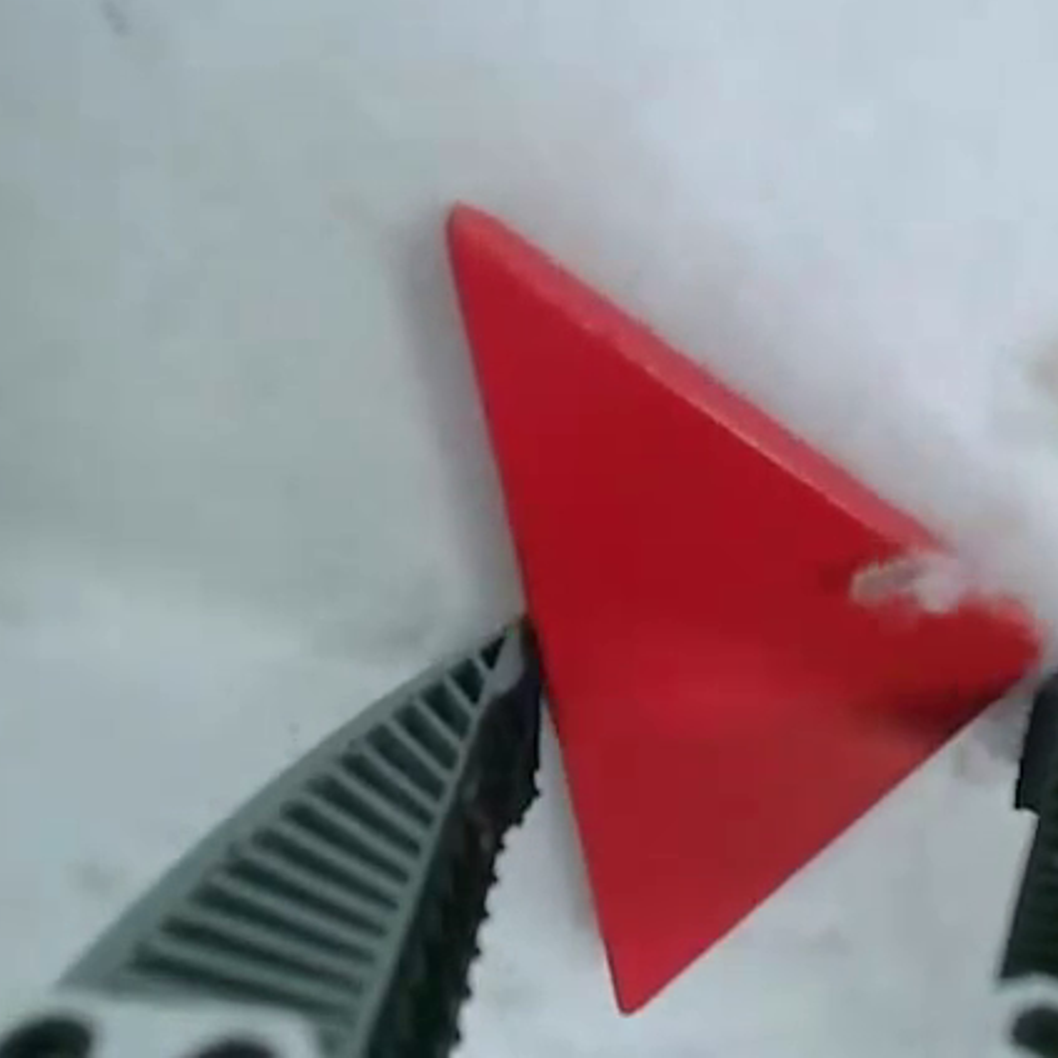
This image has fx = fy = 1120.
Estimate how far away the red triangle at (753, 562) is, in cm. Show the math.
True size ≈ 3.9 cm
Opposite edges: (530, 613), (920, 525)
Apparent size = √((920 − 530)² + (613 − 525)²) = 400 px
Distance = focal length × true size / apparent size = 1120 × 3.9 / 400 = 10.9 cm
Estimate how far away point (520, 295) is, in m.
0.096
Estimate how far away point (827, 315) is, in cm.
10.1
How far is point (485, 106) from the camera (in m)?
0.094
